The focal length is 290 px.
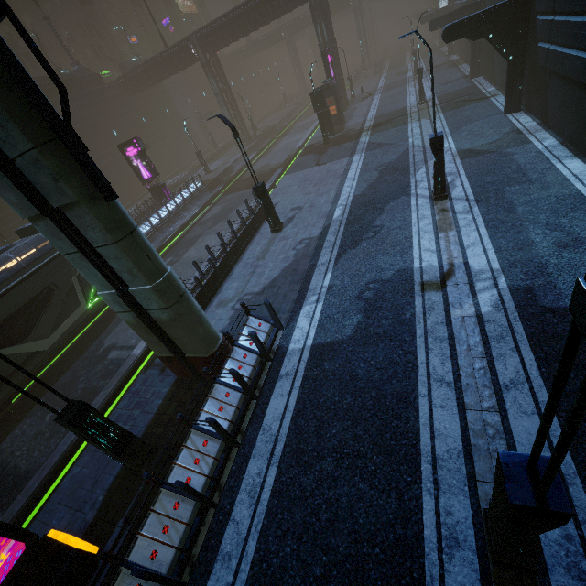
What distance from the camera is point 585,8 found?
945 cm

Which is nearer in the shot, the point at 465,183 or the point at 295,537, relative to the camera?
the point at 295,537

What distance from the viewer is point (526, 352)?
6.19 metres

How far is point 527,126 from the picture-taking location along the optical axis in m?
14.2

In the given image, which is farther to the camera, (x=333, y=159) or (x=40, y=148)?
(x=333, y=159)

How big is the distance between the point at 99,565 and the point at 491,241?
1275cm

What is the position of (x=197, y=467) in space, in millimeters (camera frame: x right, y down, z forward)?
(-2054, 3744, 6289)

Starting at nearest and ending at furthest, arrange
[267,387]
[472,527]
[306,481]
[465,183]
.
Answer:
[472,527] < [306,481] < [267,387] < [465,183]

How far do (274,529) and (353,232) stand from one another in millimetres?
10304

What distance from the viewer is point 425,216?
37.5ft

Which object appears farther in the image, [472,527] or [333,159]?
[333,159]

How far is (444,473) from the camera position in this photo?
16.8 ft

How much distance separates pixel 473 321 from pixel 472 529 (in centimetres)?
429

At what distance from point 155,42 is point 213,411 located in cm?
6536

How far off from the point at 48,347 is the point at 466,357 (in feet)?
55.3

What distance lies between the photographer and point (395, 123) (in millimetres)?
22766

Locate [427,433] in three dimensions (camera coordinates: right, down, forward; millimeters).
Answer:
(2602, 2726, 5684)

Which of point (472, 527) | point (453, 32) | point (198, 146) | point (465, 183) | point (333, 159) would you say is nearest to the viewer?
point (472, 527)

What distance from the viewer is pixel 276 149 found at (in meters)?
36.2

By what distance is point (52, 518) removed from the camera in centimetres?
711

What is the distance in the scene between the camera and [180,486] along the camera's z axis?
5273 mm

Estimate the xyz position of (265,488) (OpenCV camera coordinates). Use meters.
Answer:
(-0.55, 3.97, 5.95)

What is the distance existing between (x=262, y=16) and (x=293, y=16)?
61.0 m
